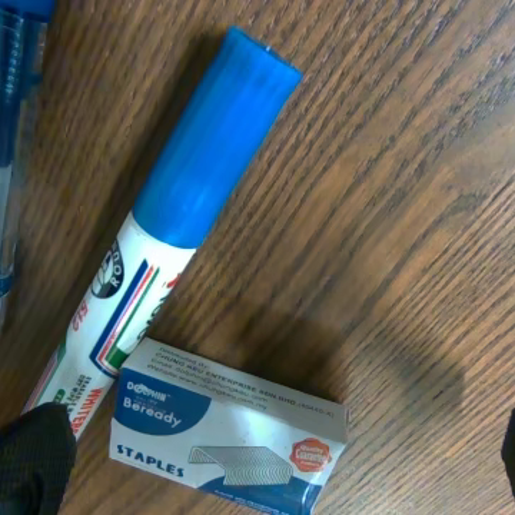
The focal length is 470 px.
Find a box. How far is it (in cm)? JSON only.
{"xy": [213, 428], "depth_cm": 10.2}
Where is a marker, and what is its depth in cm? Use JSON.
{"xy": [245, 87], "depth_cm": 7.6}
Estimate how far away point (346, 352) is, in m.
0.108
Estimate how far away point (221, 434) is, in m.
0.102
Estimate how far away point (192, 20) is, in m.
0.085
